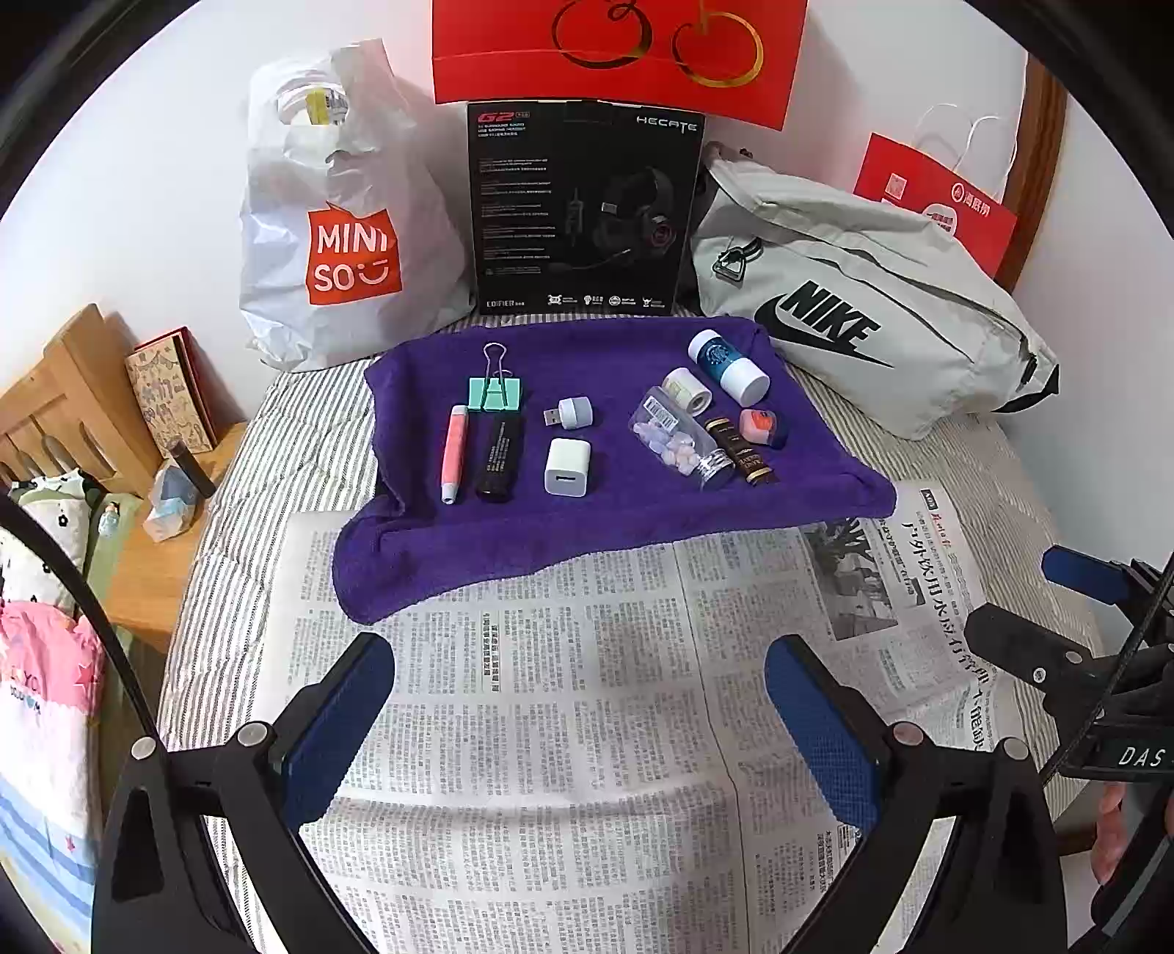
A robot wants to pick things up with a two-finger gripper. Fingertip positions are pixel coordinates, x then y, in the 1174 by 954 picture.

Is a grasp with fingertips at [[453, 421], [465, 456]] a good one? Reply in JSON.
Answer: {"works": false, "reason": "too_narrow"}

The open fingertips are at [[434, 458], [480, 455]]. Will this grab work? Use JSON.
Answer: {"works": true}

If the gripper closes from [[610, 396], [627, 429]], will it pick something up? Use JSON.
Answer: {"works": false, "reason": "misses"}

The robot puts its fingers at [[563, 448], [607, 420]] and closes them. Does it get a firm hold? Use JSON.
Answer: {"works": false, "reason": "slips"}

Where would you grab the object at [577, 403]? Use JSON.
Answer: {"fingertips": [[550, 437], [594, 410]]}

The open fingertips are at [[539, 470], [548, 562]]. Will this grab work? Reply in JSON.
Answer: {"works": false, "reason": "finger_hits_object"}

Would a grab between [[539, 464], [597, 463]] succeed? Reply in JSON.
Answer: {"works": true}

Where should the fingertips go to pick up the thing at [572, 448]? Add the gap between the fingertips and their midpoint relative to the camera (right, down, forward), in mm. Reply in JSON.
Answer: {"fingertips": [[533, 470], [602, 477]], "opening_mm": 47, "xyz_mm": [-8, -25, 307]}

